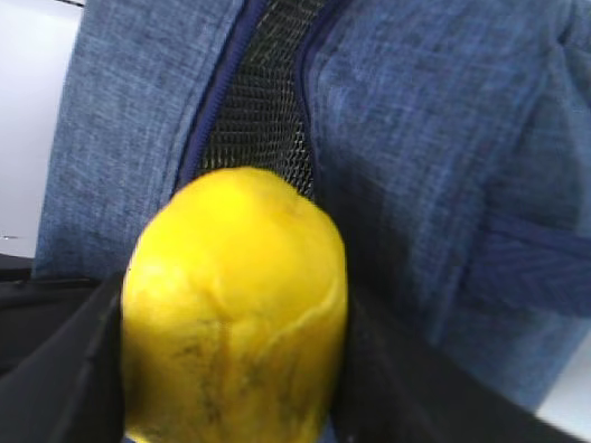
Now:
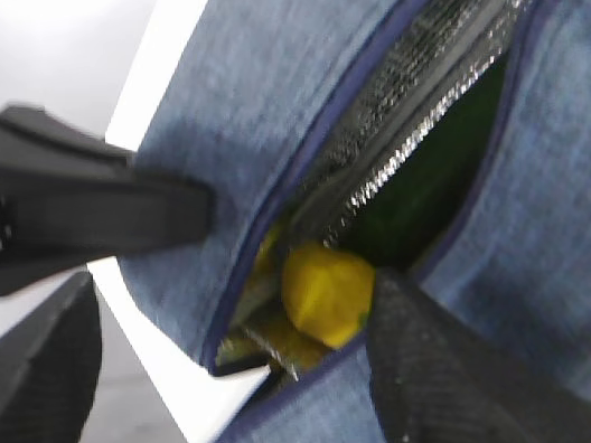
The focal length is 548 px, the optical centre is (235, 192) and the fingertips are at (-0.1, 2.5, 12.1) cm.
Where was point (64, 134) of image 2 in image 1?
out of view
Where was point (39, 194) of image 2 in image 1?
out of view
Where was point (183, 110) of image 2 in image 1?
[61, 216]
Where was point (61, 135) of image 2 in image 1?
out of view
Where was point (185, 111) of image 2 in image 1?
[63, 216]
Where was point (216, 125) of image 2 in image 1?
[92, 225]
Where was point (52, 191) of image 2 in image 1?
out of view
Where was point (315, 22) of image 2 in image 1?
[147, 115]
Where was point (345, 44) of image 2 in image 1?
[175, 131]
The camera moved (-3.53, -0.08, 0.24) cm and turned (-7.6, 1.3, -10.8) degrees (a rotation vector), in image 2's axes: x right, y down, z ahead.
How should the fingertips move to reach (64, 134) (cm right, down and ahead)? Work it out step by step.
In image 1: out of view, so can't triangulate
Depth by eye ≈ 17.2 cm
Right of the camera = (x - centre x) * depth / focal length = (64 - 235) * 17.2 / 548 = -5.4 cm
Down from the camera = (y - centre y) * depth / focal length = (134 - 192) * 17.2 / 548 = -1.8 cm
From the fingertips = (right, down, depth) - fingertips = (-5.4, -1.8, 17.2) - (-0.1, 2.5, 12.1) = (-5.3, -4.3, 5.1) cm
Between the fingers? no
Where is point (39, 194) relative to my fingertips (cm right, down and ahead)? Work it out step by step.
In image 1: out of view, so can't triangulate
Depth by eye ≈ 15.1 cm
Right of the camera = (x - centre x) * depth / focal length = (39 - 235) * 15.1 / 548 = -5.4 cm
Down from the camera = (y - centre y) * depth / focal length = (194 - 192) * 15.1 / 548 = 0.1 cm
From the fingertips = (right, down, depth) - fingertips = (-5.4, 0.1, 15.1) - (-0.1, 2.5, 12.1) = (-5.3, -2.4, 3.0) cm
Between the fingers? no
